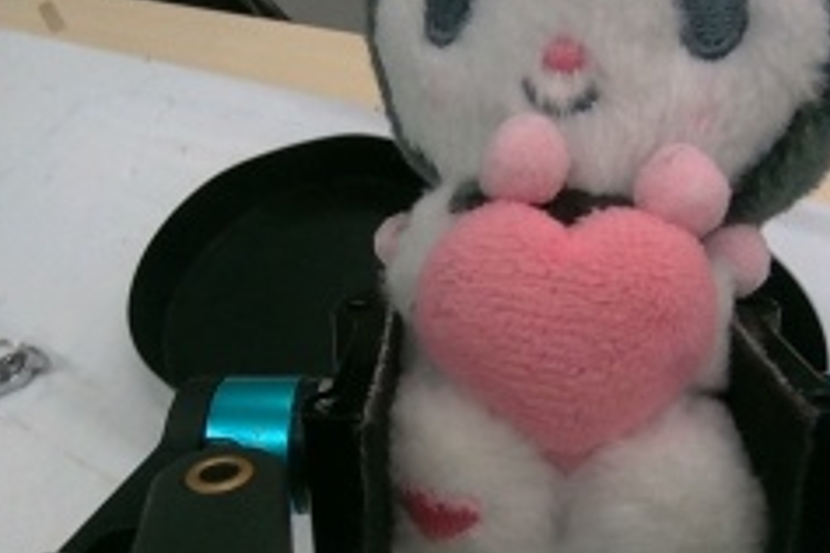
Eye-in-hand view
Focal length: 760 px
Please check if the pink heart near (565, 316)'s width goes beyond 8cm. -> No
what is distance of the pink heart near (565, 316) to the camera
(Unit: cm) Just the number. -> 8
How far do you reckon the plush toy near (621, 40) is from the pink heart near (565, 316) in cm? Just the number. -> 3
